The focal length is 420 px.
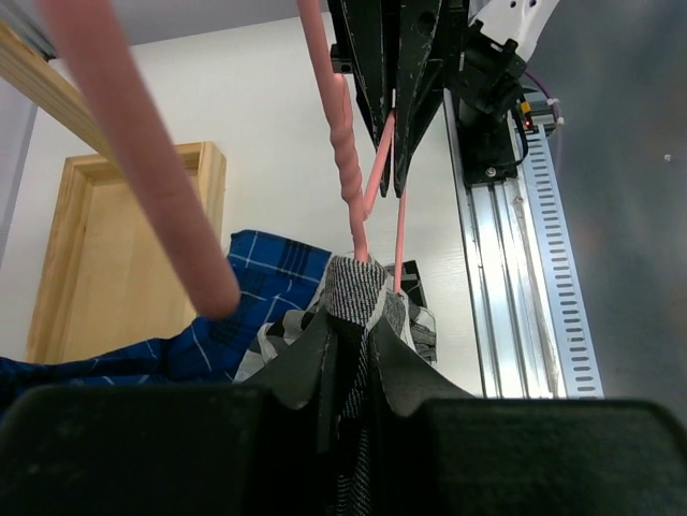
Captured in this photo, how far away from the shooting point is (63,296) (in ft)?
1.939

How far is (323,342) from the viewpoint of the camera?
105 mm

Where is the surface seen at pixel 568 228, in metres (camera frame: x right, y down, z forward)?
(0.279, -0.039, 0.530)

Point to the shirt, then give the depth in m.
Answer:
(360, 296), 0.112 m

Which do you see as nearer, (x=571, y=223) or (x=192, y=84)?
(x=571, y=223)

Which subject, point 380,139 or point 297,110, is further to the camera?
point 297,110

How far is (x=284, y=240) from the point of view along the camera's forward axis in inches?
22.78

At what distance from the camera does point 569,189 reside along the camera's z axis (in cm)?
54.6

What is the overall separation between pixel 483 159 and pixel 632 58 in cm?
27.5

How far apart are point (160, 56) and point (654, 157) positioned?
31.27 inches

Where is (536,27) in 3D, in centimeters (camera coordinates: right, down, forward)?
(20.1, -24.7, 44.4)

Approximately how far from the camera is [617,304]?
0.493 m

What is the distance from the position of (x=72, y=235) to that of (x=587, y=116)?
0.758 m

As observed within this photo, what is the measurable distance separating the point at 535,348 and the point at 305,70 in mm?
536

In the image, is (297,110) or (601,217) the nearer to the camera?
(601,217)

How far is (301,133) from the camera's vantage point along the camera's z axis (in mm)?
639

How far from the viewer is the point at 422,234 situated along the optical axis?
1.834ft

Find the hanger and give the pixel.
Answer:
(346,161)

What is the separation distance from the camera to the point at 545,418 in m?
0.032
